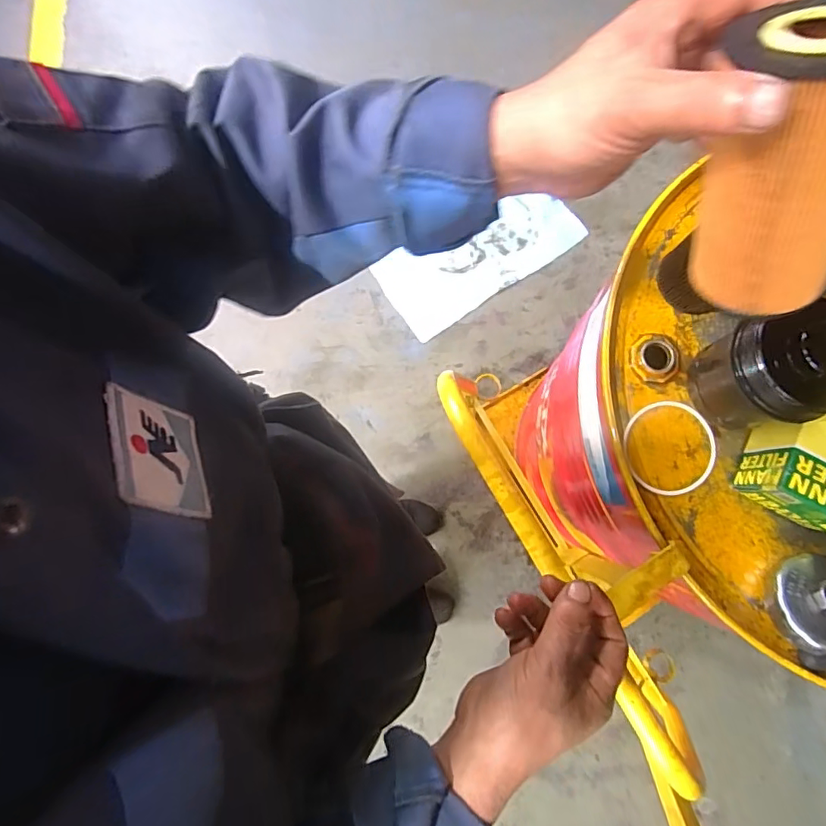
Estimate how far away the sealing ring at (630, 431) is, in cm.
48.3
